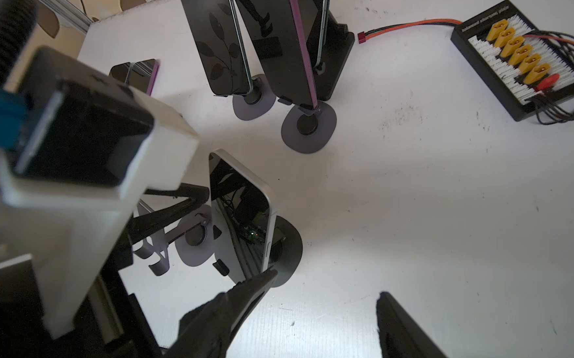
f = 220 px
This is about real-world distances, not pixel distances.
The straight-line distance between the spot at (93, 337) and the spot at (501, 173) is 354 mm.
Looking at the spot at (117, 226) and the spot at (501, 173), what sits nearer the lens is the spot at (117, 226).
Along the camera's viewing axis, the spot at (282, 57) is 223 mm out.
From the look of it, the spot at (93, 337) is 107 mm from the camera.
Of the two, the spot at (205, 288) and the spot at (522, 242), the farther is the spot at (205, 288).
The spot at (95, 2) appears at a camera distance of 667 mm.
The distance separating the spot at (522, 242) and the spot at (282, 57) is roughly 298 mm.
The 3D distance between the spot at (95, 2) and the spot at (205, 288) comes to 825 mm.
